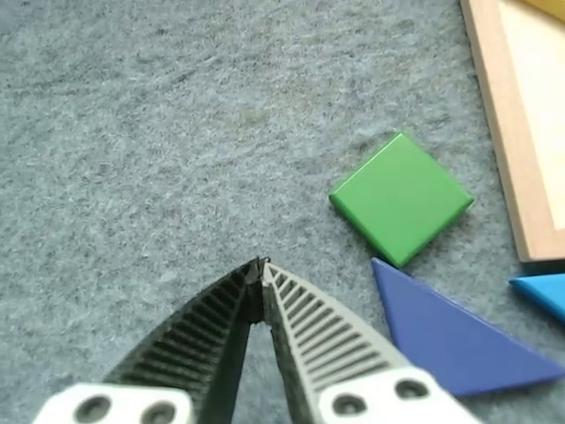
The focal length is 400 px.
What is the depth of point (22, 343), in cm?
15.9
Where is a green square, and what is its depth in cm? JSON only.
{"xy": [402, 197], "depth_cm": 13.6}
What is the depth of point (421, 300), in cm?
12.8
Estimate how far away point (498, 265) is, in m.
0.135
